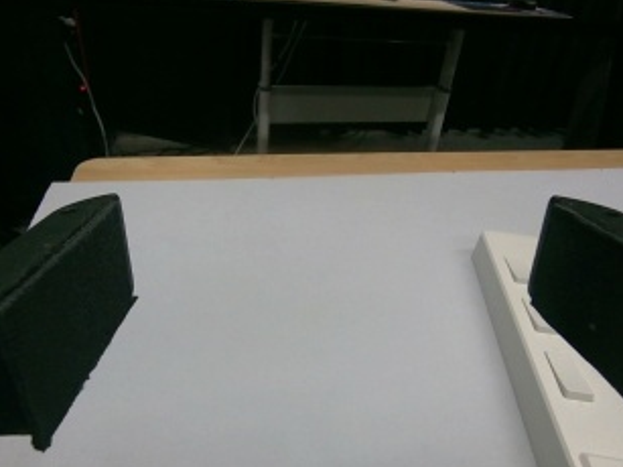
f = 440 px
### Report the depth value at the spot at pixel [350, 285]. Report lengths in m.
0.32 metres

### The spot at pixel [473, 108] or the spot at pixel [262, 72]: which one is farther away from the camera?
The spot at pixel [473, 108]

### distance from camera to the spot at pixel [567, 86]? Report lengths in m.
2.40 metres

